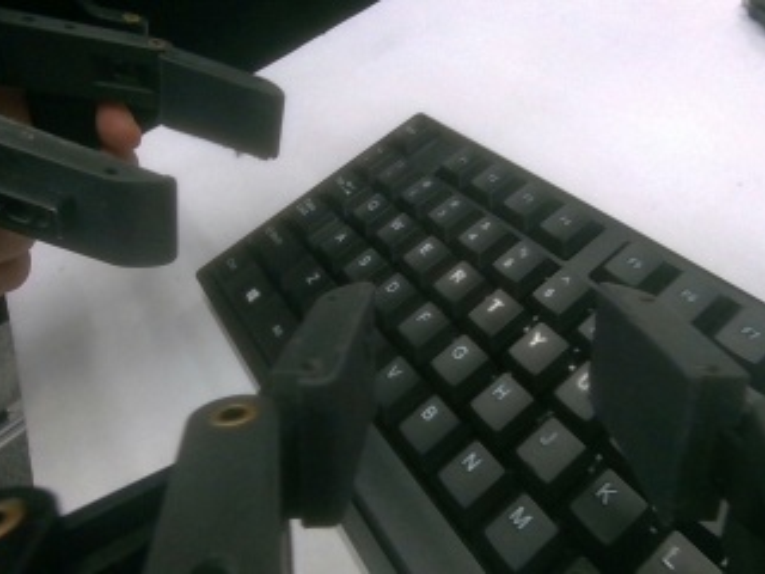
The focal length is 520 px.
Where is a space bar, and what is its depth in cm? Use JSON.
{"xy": [417, 539], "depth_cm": 13.0}
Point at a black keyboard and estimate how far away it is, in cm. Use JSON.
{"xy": [498, 486], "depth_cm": 13.2}
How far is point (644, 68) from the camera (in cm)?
26.0
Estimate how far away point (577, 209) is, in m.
0.180
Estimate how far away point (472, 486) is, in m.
0.133
